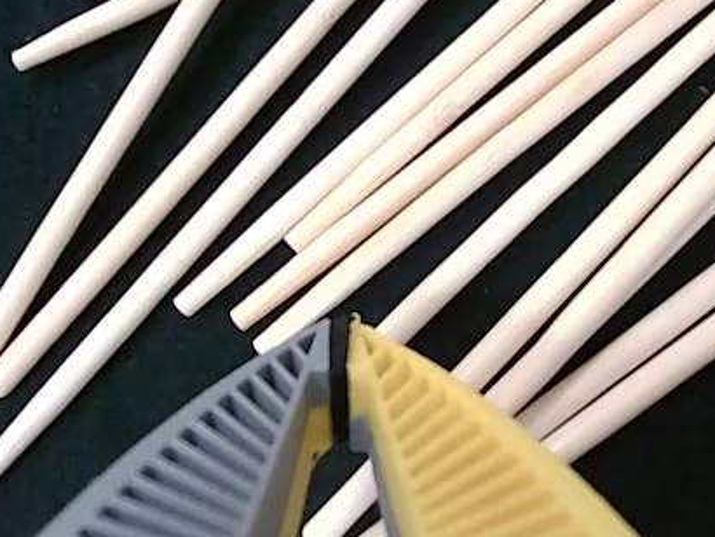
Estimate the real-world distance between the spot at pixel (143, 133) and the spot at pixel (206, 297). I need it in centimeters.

3.5 centimeters

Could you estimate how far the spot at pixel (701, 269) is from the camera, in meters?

0.132 meters

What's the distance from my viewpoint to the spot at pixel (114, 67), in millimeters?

156 millimeters

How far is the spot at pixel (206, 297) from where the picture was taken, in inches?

5.7 inches

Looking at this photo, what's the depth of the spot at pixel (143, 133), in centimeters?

15.3 centimeters

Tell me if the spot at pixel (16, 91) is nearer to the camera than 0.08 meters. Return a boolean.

false

